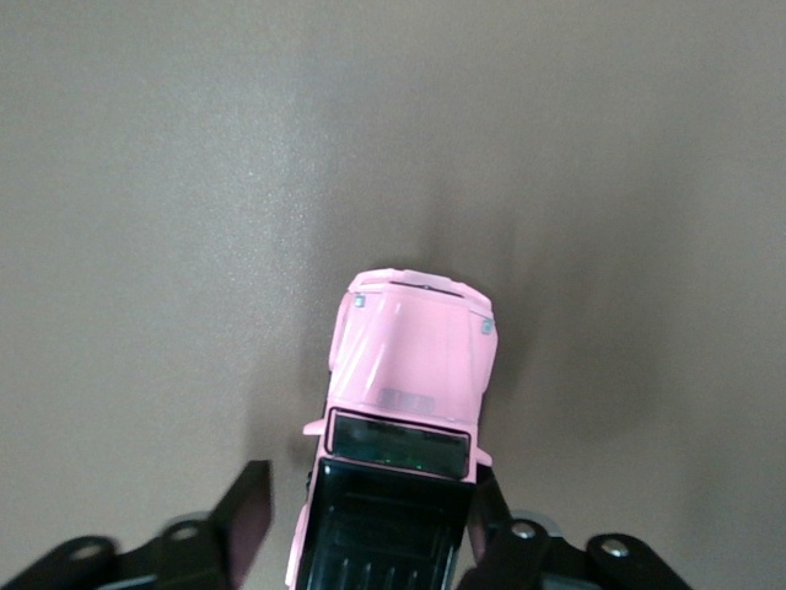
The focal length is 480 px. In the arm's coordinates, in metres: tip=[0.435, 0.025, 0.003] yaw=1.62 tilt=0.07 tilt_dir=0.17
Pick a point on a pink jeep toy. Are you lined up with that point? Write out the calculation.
Pink jeep toy: pixel (391, 486)
Going straight down, the gripper lands at: (366, 480)
Error right in the image ≈ 0.009 m
Error up in the image ≈ 0.019 m
Image right, in the arm's axes = (cos(yaw), sin(yaw)) = (cos(1.62), sin(1.62)) = (-0.049, 0.999)
Image up, in the arm's axes = (-sin(yaw), cos(yaw)) = (-0.999, -0.049)
Move = error right × image right + error up × image up = 0.009 × (-0.049, 0.999) + 0.019 × (-0.999, -0.049) = (-0.019, 0.008) m
Target = tip + move = (0.435, 0.025) + (-0.019, 0.008) = (0.416, 0.033) m
Length of the move = √((-0.019)² + 0.008²) = 0.021 m
Lined up (within 0.02 m)? 0.021 ≥ 0.02, so no
